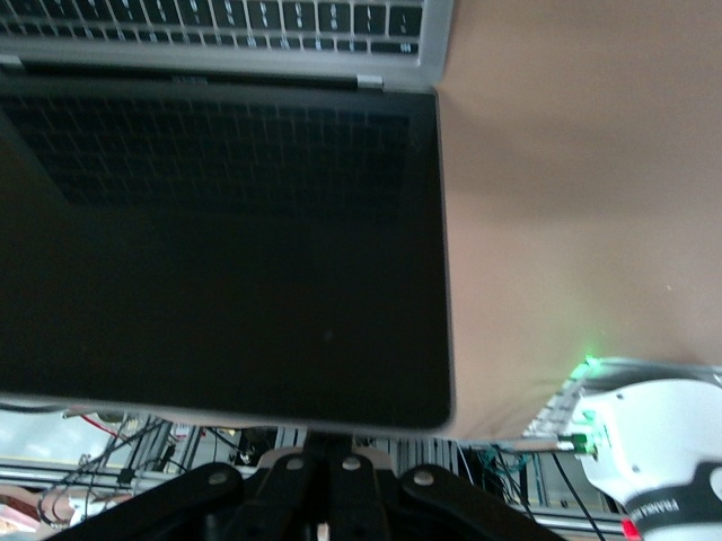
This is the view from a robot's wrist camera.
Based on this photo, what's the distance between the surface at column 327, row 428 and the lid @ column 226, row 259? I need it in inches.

roughly 2.9 in

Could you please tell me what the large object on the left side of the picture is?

An open laptop

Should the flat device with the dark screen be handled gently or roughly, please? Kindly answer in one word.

Gently

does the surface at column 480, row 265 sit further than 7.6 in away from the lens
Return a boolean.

True

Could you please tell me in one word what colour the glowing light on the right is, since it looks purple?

Green

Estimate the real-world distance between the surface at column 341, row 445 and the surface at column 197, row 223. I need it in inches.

Best guess: 4.1 in.

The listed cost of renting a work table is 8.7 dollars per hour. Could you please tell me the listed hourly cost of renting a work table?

The listed cost is 8.7 dollars per hour.

